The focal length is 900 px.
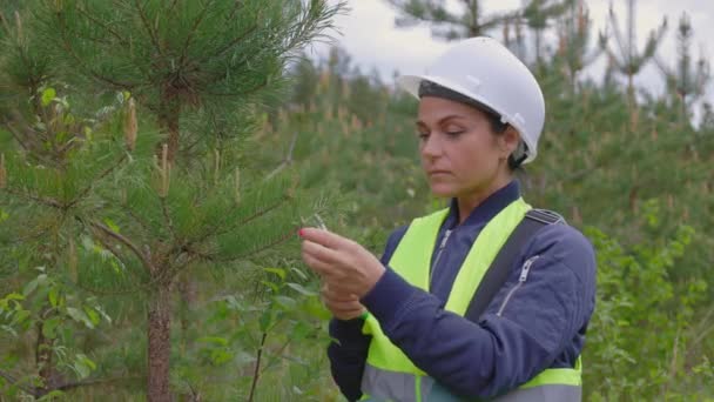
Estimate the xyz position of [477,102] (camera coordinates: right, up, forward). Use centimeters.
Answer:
(26, 21, 198)

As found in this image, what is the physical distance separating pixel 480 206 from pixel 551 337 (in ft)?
1.38

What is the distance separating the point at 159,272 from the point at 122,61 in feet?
2.03

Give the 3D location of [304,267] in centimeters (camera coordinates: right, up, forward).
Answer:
(-16, -20, 269)

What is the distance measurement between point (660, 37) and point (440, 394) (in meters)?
9.54

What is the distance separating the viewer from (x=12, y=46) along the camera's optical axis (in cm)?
284

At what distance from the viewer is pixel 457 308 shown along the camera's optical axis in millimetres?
1812

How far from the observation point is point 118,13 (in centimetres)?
257

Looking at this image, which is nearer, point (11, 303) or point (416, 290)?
point (416, 290)

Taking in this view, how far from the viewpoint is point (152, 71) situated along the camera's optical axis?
267 centimetres

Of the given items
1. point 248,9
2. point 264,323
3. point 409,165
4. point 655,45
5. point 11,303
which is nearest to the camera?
point 264,323

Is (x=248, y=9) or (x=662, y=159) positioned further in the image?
(x=662, y=159)

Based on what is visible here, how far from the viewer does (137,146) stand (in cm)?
230

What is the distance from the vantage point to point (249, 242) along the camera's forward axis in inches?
95.7

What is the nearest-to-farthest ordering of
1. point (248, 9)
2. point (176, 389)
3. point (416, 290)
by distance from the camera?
point (416, 290)
point (248, 9)
point (176, 389)

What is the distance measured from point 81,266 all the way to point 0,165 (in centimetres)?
45

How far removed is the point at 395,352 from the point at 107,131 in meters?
0.96

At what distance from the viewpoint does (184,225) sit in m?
2.34

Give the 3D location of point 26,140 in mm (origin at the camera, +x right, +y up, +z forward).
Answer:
(-1382, 253, 3783)

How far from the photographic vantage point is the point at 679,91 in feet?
39.3

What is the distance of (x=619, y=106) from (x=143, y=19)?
7.46 meters

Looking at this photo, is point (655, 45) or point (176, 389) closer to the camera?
point (176, 389)

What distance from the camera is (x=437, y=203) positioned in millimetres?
5660
